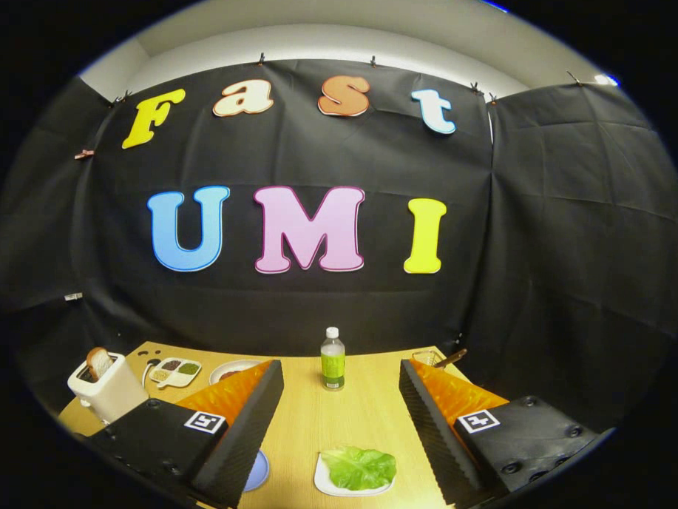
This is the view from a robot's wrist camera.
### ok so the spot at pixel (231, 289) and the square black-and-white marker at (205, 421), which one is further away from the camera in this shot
the spot at pixel (231, 289)

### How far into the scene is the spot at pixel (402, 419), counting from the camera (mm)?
roughly 416mm

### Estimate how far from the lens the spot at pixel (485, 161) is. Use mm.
roughly 838mm

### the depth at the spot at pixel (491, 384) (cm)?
roughly 75.4cm

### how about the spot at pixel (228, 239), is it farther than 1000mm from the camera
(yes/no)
no

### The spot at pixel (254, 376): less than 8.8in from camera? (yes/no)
yes

